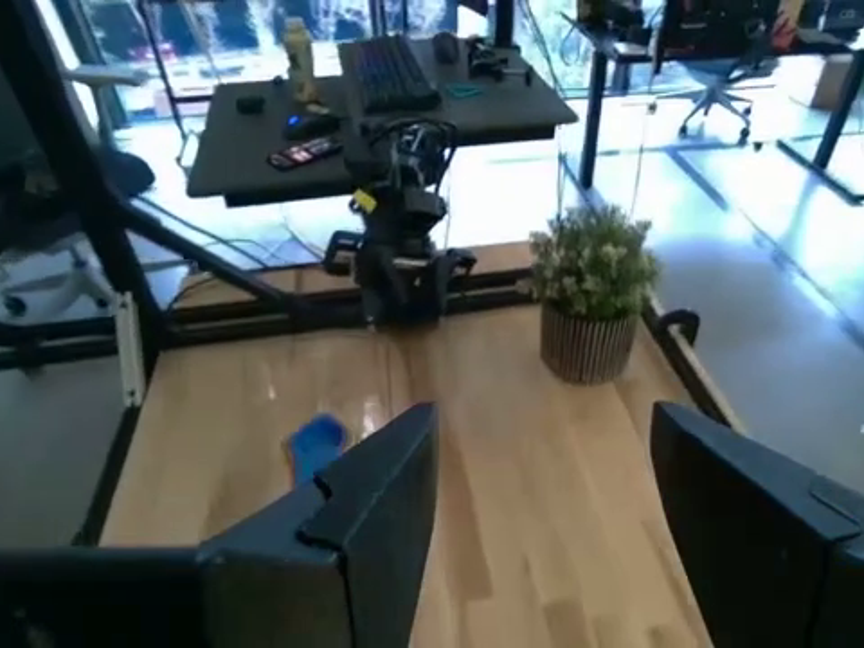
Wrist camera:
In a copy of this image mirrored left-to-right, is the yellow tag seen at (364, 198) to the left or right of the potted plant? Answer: Right
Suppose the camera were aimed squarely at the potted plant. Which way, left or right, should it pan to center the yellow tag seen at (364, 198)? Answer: Left
